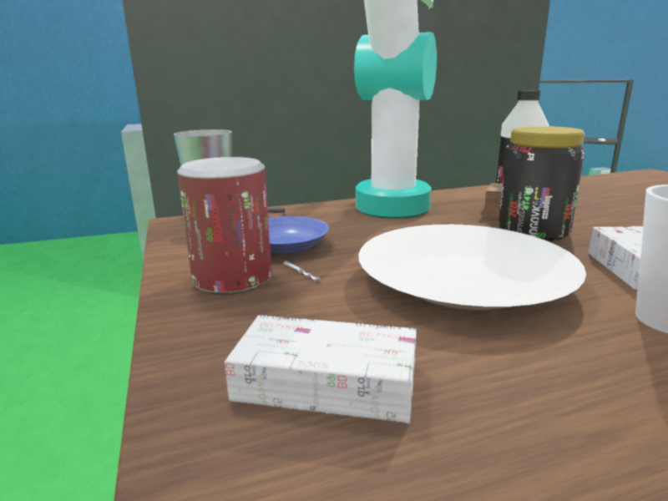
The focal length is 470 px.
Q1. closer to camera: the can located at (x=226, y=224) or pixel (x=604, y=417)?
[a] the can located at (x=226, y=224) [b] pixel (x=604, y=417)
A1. b

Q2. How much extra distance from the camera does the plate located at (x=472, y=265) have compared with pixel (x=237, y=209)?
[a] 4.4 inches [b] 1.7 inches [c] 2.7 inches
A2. c

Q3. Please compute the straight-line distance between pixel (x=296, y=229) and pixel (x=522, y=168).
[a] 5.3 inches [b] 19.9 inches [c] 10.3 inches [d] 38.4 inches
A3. c

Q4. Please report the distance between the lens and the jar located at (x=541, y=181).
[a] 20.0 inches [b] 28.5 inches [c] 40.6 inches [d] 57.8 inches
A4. a

